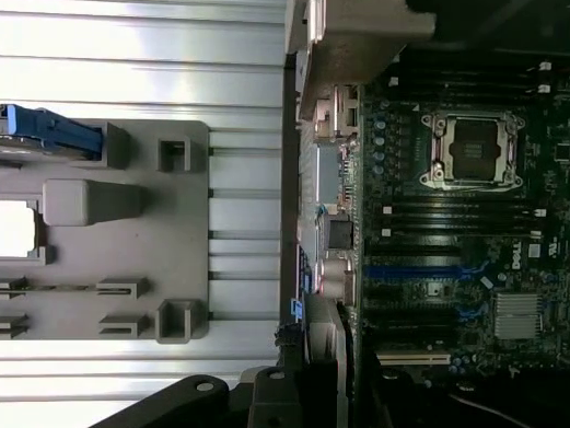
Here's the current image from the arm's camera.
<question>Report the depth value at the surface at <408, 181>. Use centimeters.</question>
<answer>39.9cm</answer>
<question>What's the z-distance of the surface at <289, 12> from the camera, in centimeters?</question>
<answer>30.0cm</answer>
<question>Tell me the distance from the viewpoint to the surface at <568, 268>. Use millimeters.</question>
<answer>409mm</answer>
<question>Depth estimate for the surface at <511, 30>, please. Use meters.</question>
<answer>0.341m</answer>
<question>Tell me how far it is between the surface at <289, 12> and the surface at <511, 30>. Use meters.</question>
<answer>0.185m</answer>
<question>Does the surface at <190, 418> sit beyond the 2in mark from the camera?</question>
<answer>yes</answer>
